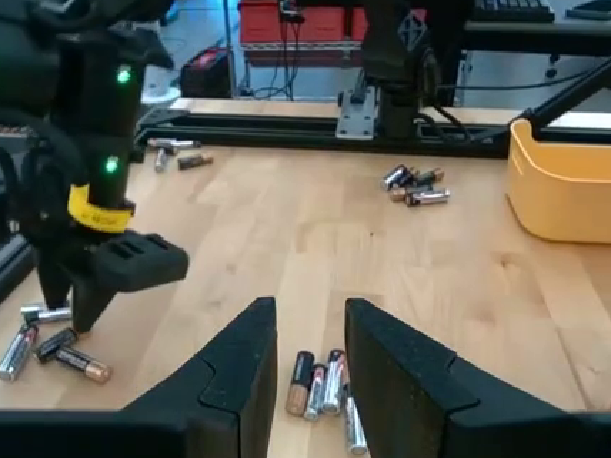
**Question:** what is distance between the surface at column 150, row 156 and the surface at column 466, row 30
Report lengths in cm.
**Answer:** 72.3 cm

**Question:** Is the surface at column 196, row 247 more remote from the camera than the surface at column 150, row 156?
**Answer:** no

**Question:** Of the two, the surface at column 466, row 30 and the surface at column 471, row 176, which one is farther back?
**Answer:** the surface at column 466, row 30

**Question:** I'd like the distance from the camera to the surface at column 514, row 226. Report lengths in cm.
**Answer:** 51.0 cm

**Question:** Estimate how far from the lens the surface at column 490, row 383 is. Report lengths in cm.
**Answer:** 6.7 cm

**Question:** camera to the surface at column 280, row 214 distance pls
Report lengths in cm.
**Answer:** 53.2 cm

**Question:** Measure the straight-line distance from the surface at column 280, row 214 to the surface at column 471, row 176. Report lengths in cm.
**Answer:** 25.4 cm

